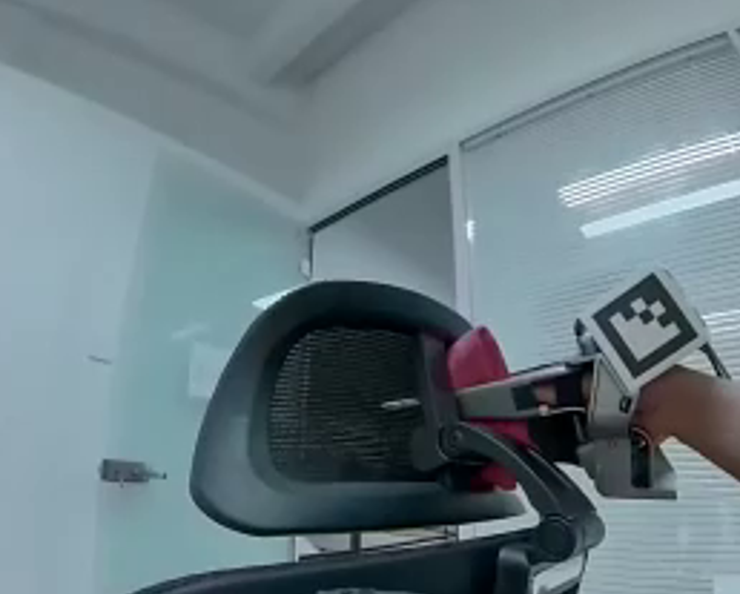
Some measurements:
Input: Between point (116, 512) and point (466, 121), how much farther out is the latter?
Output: The depth gap between point (116, 512) and the farther point (466, 121) is 0.56 m.
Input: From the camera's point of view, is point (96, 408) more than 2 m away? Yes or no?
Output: No.
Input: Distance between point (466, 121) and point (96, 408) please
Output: Between point (466, 121) and point (96, 408), the distance is 1.87 m.
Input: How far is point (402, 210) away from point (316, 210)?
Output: The distance of point (402, 210) from point (316, 210) is about 0.57 m.
